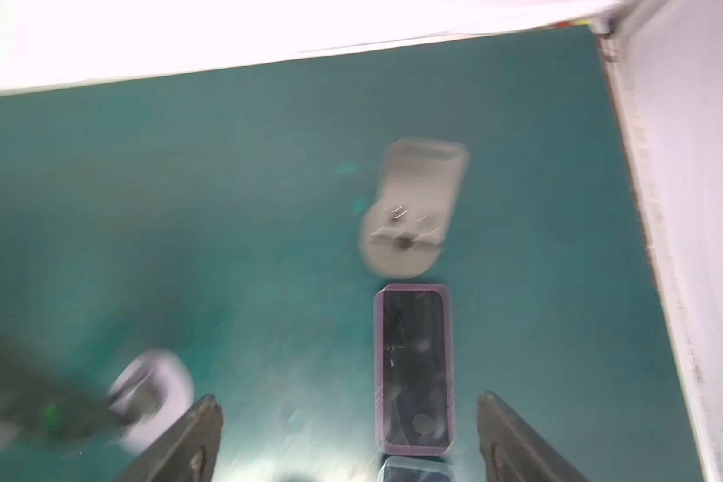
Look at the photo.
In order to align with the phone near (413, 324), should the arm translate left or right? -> Right
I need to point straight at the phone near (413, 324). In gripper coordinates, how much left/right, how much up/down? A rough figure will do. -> Right 8 cm, then down 11 cm
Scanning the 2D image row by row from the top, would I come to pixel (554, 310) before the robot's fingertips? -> Yes
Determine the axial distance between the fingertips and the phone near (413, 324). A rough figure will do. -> 18 cm
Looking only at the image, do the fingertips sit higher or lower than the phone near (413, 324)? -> Lower
